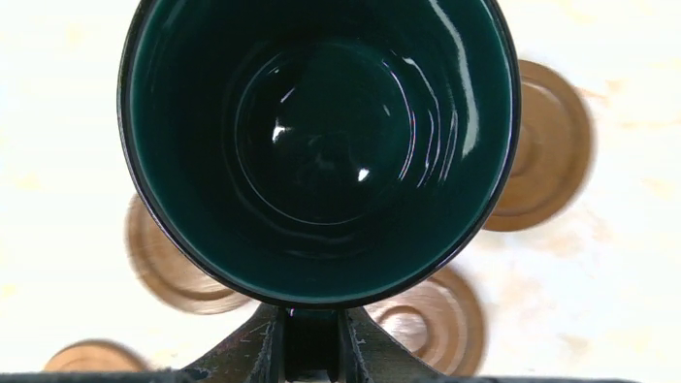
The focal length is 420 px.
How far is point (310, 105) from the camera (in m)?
0.14
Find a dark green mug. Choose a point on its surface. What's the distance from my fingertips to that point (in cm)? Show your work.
Where the fingertips would meet: pixel (315, 293), depth ~ 14.9 cm
Dark green mug: pixel (321, 111), depth ~ 14.3 cm
Forward = object depth - fingertip depth = 14.3 - 14.9 = -0.6 cm
Right of the fingertips ~ 0.2 cm
Down from the fingertips ~ -6.3 cm
Straight-line distance = sqrt(forward**2 + right**2 + down**2) = sqrt((-0.6)**2 + 0.2**2 + (-6.3)**2) = 6.3 cm
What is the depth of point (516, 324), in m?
0.29
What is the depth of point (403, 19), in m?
0.12
